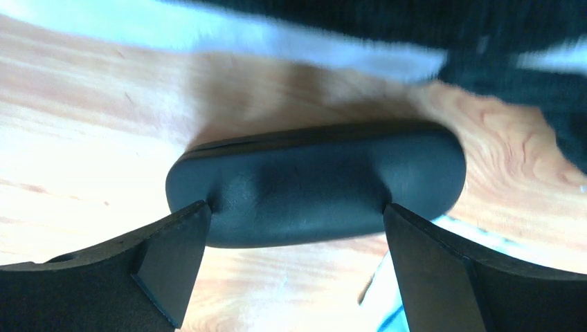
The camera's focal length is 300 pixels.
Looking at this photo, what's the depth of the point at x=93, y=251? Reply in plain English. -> Around 8.2cm.
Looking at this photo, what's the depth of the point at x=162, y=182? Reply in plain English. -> Around 18.0cm.
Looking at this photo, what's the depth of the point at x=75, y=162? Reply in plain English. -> Around 16.9cm.
